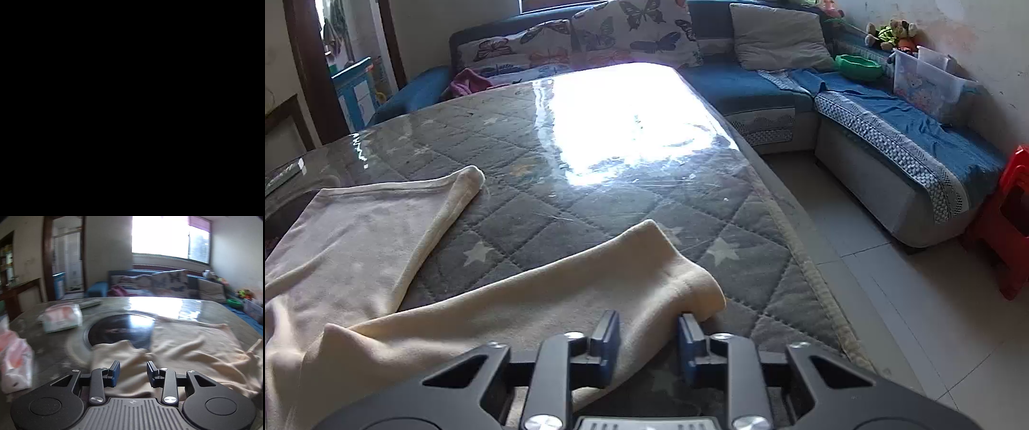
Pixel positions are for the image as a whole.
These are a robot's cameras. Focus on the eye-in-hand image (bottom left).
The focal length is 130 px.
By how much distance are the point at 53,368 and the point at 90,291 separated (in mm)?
1184

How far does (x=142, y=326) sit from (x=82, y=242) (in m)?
2.033

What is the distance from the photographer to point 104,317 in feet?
1.461

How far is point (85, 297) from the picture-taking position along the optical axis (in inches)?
49.65

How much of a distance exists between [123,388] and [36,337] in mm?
329

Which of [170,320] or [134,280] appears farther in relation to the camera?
[134,280]

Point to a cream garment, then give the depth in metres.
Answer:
(192, 346), 0.284 metres

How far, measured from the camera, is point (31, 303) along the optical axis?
1.903 m

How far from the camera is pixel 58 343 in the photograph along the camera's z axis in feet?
0.991

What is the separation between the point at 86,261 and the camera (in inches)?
71.43

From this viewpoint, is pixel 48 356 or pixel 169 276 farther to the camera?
pixel 169 276

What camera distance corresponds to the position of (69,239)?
3200 mm

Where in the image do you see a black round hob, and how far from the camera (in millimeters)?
[119, 331], 366 millimeters

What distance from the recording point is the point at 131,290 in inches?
67.11

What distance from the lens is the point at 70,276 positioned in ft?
12.349

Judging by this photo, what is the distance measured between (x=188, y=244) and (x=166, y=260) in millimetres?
813

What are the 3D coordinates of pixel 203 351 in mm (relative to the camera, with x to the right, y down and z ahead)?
(177, 66, 271)

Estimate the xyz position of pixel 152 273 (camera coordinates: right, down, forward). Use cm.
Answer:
(33.4, -79.8, 191.9)

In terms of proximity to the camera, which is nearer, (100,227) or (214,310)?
(214,310)
